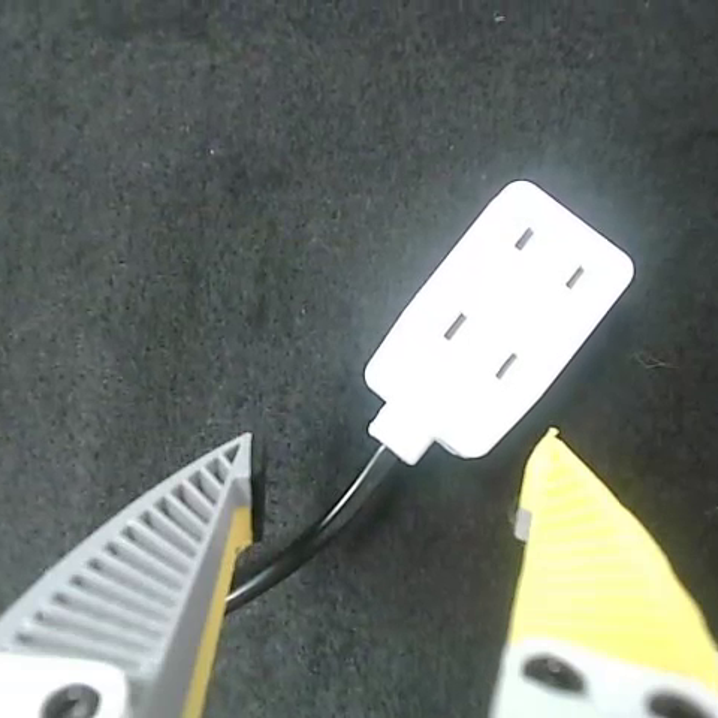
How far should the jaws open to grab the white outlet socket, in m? approximately 0.030 m
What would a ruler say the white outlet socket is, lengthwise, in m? approximately 0.056 m
